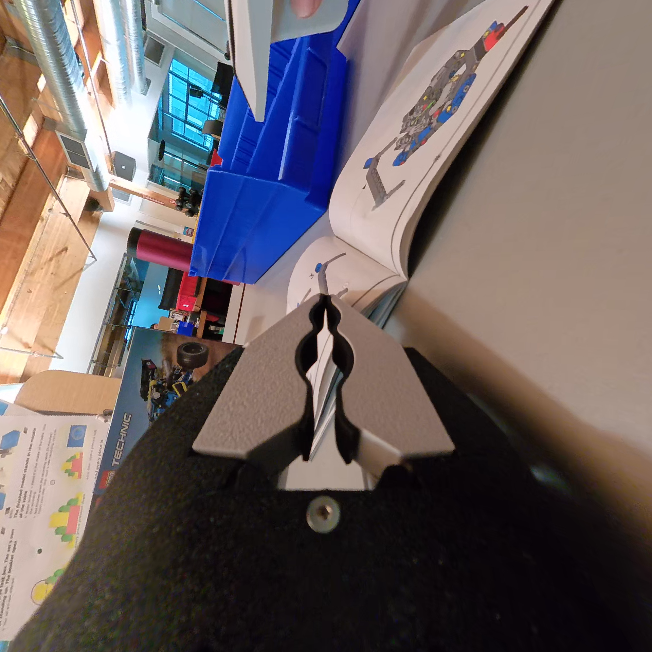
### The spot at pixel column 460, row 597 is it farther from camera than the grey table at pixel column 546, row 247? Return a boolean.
false

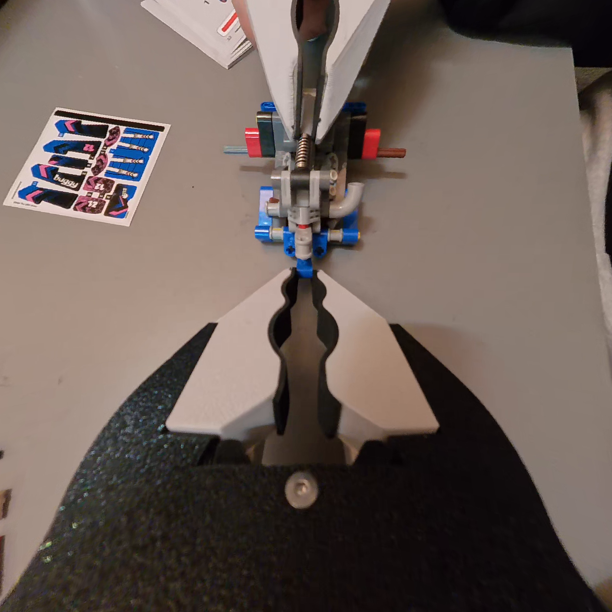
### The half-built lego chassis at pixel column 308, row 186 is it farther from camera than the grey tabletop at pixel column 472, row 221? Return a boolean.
false

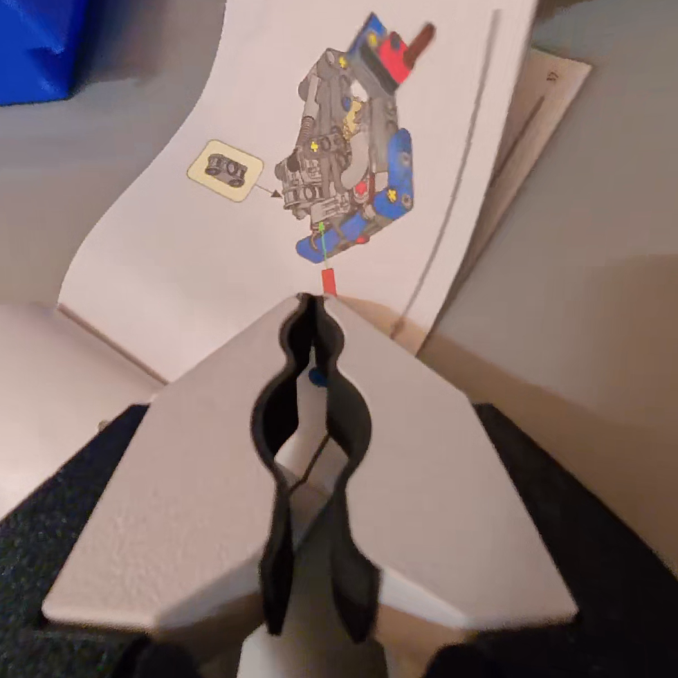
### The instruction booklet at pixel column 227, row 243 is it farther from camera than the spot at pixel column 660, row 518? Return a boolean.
true

